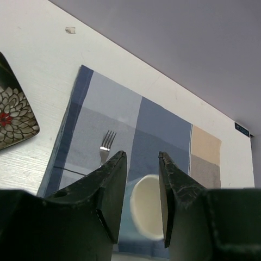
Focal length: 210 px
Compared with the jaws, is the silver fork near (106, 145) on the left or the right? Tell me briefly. Hmm, left.
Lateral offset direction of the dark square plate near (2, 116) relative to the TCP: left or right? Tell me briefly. The dark square plate near (2, 116)? left.
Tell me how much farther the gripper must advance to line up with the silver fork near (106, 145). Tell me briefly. 219 mm ahead.
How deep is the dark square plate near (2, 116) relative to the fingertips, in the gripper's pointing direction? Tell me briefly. 194 mm forward.
